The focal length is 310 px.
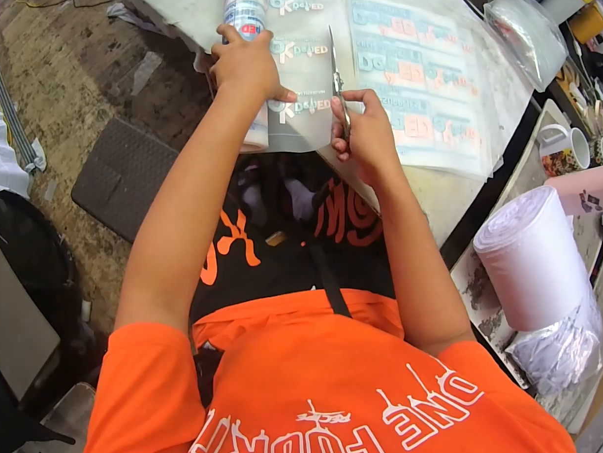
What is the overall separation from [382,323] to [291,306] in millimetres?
160

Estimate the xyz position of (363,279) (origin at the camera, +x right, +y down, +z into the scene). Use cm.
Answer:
(11.4, 9.7, 54.4)

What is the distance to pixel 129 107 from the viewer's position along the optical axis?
3.641ft

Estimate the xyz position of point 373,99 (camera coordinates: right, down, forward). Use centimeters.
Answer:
(9.6, -16.4, 36.6)

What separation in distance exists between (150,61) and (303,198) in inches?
37.61

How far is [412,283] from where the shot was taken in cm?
35.1

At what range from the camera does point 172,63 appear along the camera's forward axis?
116.1 cm

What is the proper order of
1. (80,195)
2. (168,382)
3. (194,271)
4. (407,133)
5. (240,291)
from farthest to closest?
1. (80,195)
2. (240,291)
3. (407,133)
4. (194,271)
5. (168,382)

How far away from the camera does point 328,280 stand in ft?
1.704

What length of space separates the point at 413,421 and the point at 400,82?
471 mm

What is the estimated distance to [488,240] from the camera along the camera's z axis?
1.262 feet

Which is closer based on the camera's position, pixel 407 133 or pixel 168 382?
pixel 168 382

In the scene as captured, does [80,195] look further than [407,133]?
Yes

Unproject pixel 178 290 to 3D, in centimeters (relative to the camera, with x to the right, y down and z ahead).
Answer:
(-11.6, 6.3, 27.0)

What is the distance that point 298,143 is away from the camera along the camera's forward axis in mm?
419

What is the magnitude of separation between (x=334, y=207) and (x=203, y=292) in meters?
0.317

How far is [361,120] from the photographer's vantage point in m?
0.332

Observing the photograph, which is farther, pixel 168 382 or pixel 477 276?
pixel 477 276

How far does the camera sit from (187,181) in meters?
0.269

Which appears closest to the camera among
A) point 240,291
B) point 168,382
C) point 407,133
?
point 168,382

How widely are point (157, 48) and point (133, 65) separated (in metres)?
0.142

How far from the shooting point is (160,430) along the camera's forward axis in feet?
0.586

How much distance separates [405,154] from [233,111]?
0.907 feet
